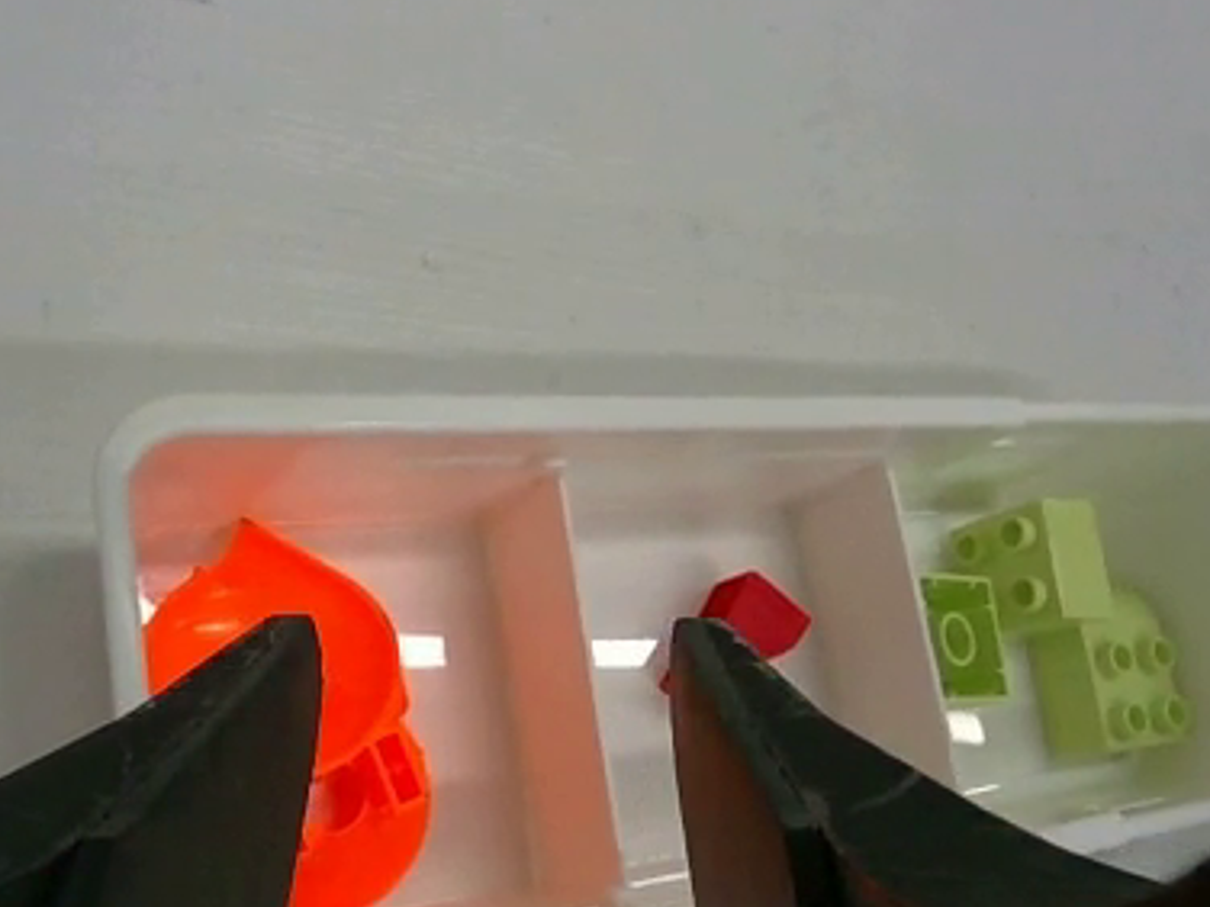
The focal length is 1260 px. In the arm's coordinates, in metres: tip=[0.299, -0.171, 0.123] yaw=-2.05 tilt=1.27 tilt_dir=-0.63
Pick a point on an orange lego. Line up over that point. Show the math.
Orange lego: at (358, 660)
Going straight down, the gripper lands at: (277, 774)
Offset right in the image: about 0.007 m
Offset up in the image: about 0.017 m
Image right, in the arm's axes = (cos(yaw), sin(yaw)) = (cos(-2.05), sin(-2.05)) = (-0.461, -0.887)
Image up, in the arm's axes = (-sin(yaw), cos(yaw)) = (0.887, -0.461)
Move = offset right * image right + offset up * image up = 0.007 * (-0.461, -0.887) + 0.017 * (0.887, -0.461) = (0.012, -0.014) m
Goal = tip + move = (0.299, -0.171) + (0.012, -0.014) = (0.311, -0.185) m
Length of the move = sqrt(0.012^2 + (-0.014)^2) = 0.018 m
Already lined up (within 0.02 m)? 0.018 < 0.02, so yes
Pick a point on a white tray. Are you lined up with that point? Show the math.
White tray: at (587, 435)
Going straight down, the gripper lands at: (277, 774)
Offset right in the image: about 0.039 m
Offset up in the image: about 0.057 m
Image right, in the arm's axes = (cos(yaw), sin(yaw)) = (cos(-2.05), sin(-2.05)) = (-0.461, -0.887)
Image up, in the arm's axes = (-sin(yaw), cos(yaw)) = (0.887, -0.461)
Move = offset right * image right + offset up * image up = 0.039 * (-0.461, -0.887) + 0.057 * (0.887, -0.461) = (0.033, -0.061) m
Goal = tip + move = (0.299, -0.171) + (0.033, -0.061) = (0.332, -0.232) m
Length of the move = sqrt(0.033^2 + (-0.061)^2) = 0.069 m
Lined up (within 0.02 m)? 0.069 >= 0.02, so no
